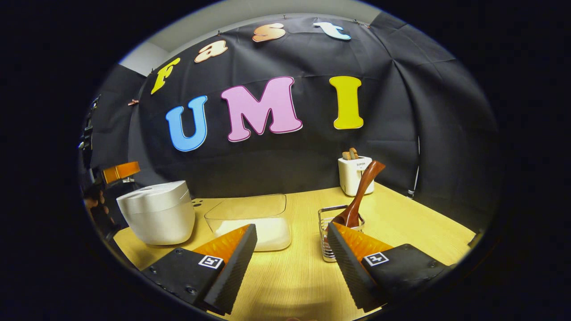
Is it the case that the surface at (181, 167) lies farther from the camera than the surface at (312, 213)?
Yes.

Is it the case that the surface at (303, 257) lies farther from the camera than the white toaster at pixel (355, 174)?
No.

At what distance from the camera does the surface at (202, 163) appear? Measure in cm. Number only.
69.3

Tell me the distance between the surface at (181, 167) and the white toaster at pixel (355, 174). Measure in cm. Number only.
91.1

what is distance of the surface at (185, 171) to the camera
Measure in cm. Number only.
69.8

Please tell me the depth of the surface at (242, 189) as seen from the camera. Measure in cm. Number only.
75.4

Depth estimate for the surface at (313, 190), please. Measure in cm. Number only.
73.8

